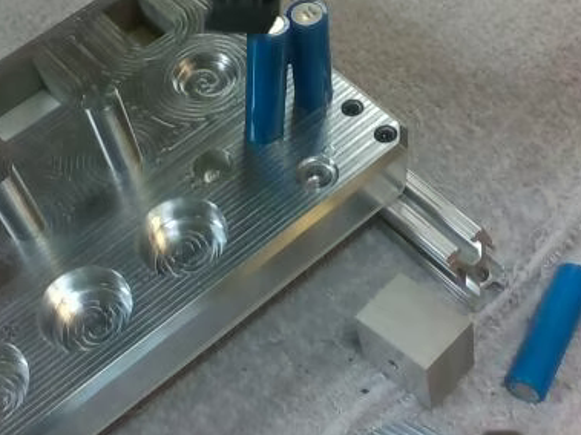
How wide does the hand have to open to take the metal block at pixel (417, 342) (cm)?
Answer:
About 5.2 centimetres.
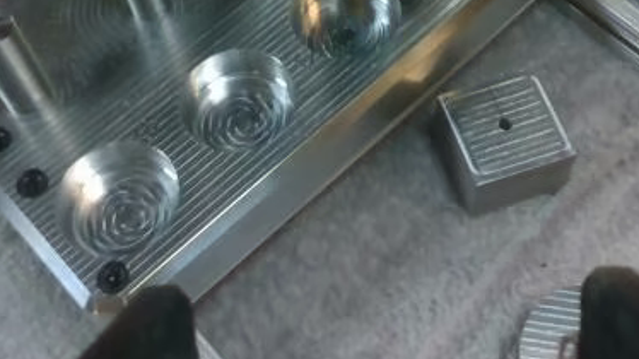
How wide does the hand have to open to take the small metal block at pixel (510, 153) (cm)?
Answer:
About 4.6 centimetres.
